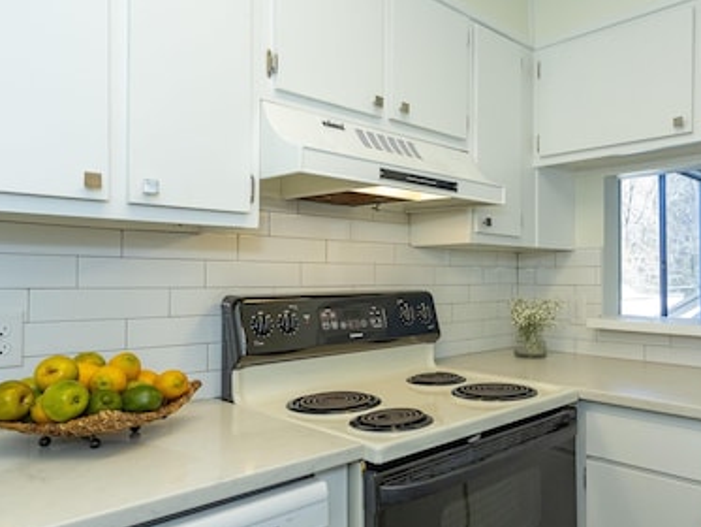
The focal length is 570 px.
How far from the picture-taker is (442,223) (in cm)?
210

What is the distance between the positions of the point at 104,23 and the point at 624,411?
5.37ft

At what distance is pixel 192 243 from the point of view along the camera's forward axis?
1692 millimetres

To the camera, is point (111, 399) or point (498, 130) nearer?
point (111, 399)

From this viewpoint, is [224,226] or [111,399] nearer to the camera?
[111,399]

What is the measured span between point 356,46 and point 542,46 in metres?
0.97

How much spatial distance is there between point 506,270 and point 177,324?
1.51 metres

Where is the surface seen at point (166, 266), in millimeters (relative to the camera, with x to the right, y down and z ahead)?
(-479, 10, 1651)

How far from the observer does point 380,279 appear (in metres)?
2.10

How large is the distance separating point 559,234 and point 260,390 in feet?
4.66

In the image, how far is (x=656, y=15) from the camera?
188cm

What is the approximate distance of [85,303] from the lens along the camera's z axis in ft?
5.01

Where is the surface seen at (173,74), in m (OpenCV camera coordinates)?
(-0.39, -0.43, 1.42)

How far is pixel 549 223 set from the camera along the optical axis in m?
2.33

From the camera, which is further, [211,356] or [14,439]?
[211,356]

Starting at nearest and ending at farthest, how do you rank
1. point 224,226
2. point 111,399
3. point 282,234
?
point 111,399 → point 224,226 → point 282,234

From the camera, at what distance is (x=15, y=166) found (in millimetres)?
1221

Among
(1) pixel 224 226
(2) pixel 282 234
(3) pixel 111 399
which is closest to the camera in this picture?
(3) pixel 111 399

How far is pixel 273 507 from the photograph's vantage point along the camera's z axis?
3.48ft

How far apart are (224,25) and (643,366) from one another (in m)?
1.83

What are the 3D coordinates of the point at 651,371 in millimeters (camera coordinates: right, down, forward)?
(1103, 398, 1931)

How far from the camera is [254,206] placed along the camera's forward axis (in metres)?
1.53

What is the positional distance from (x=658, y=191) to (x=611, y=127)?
1.71 meters
